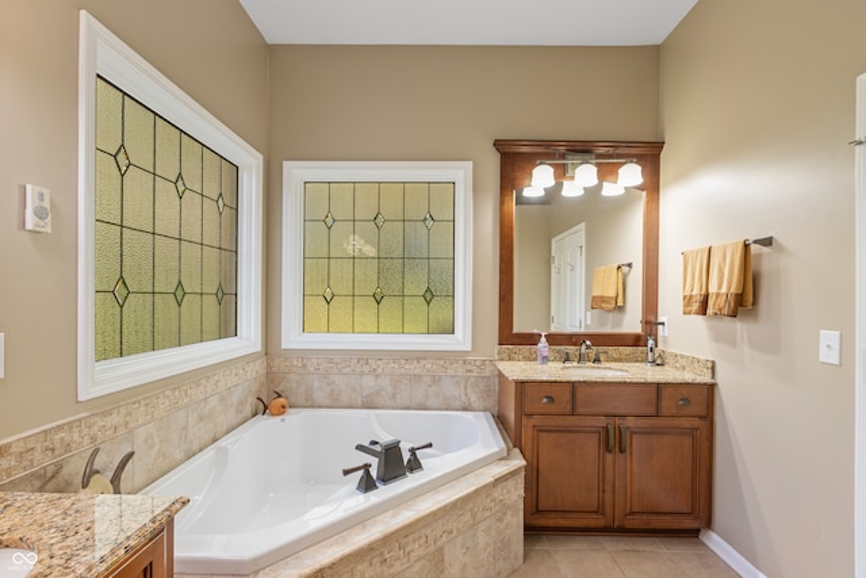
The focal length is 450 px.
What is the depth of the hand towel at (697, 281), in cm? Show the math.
Endpoints: (695, 248), (695, 315)
True size: about 33.4 cm
Size in the image = 315 - 248 = 67 px
Distance from the camera = focal length * true size / size in the image = 450 * 33.4 / 67 = 224.3 cm
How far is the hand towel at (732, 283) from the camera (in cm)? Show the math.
Endpoints: (729, 242), (729, 317)
True size: about 33.3 cm
Size in the image = 317 - 242 = 75 px
Distance from the camera = focal length * true size / size in the image = 450 * 33.3 / 75 = 199.8 cm
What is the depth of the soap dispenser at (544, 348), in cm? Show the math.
Endpoints: (543, 332), (543, 364)
True size: about 19.6 cm
Size in the image = 364 - 332 = 32 px
Distance from the camera = focal length * true size / size in the image = 450 * 19.6 / 32 = 275.6 cm
